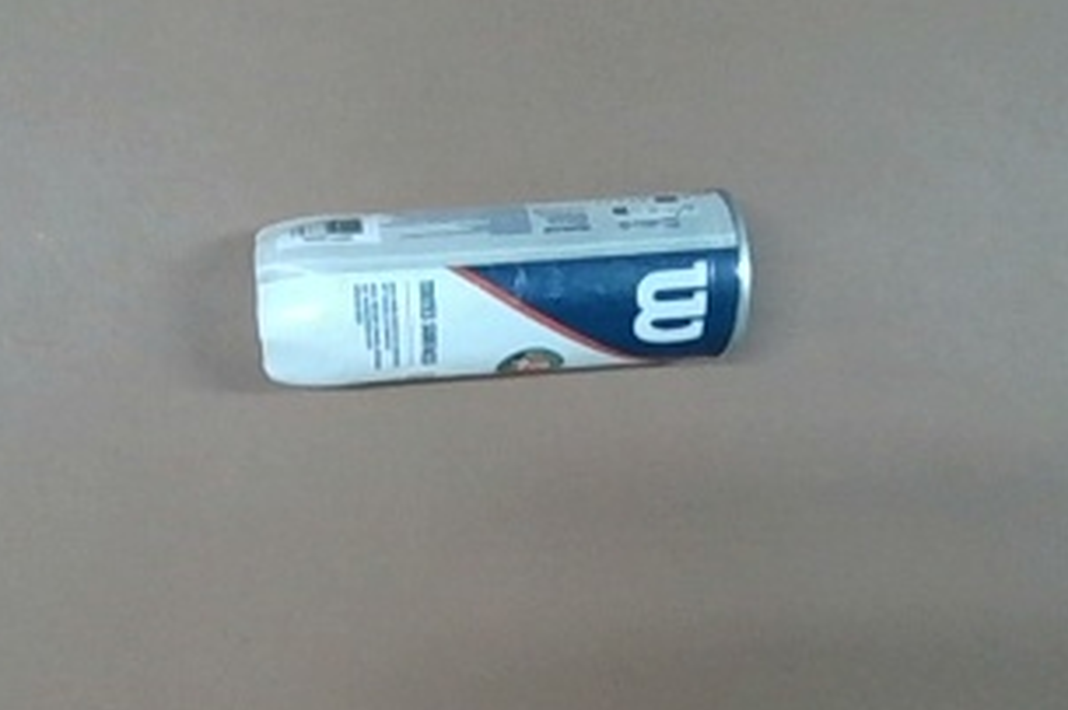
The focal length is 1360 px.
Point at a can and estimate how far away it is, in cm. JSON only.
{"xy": [628, 278], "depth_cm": 57.7}
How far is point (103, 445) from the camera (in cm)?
64.9
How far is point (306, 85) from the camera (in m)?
0.631
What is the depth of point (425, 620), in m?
0.668
